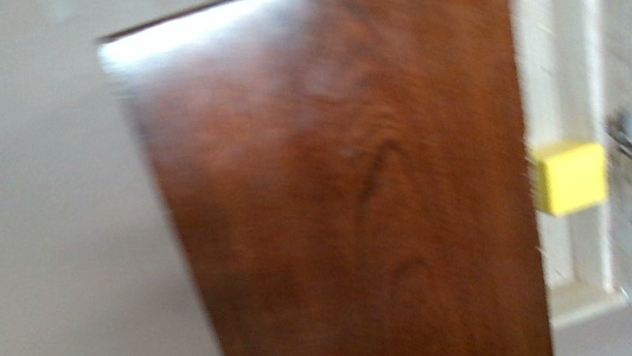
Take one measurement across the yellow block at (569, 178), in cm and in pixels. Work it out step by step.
Actual size ≈ 6.2 cm
Endpoints: (567, 140), (572, 211)
Apparent size = sqrt((572 - 567)^2 + (211 - 140)^2) = 71 px
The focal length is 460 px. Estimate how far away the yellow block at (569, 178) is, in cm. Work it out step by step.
Distance from the camera = focal length * actual size / apparent size = 460 * 6.2 / 71 = 40.2 cm
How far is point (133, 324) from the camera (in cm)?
54.9
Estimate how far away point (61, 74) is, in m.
0.462
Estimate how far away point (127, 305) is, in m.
0.542
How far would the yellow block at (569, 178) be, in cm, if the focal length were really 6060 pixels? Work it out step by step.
Distance from the camera = focal length * actual size / apparent size = 6060 * 6.2 / 71 = 529.2 cm
